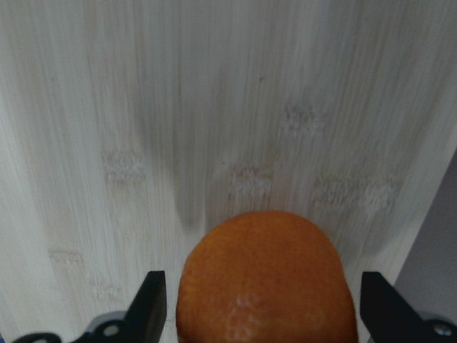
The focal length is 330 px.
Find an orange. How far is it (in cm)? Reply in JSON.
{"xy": [262, 279], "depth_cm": 11.6}
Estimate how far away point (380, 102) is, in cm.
12.5
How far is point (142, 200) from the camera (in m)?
0.158
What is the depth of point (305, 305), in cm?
11.1
